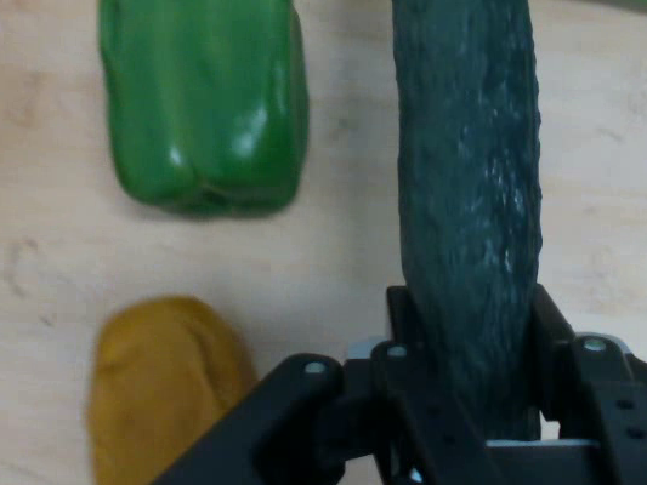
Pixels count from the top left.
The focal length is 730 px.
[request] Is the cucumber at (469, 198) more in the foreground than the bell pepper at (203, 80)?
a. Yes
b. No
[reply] a
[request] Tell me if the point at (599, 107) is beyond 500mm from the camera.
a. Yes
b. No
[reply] b
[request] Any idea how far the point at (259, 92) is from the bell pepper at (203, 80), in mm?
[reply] 19mm
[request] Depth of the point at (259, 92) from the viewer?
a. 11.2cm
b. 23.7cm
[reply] b
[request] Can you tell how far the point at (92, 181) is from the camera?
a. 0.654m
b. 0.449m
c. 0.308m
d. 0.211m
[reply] c
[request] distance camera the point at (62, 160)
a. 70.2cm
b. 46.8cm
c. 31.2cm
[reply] c
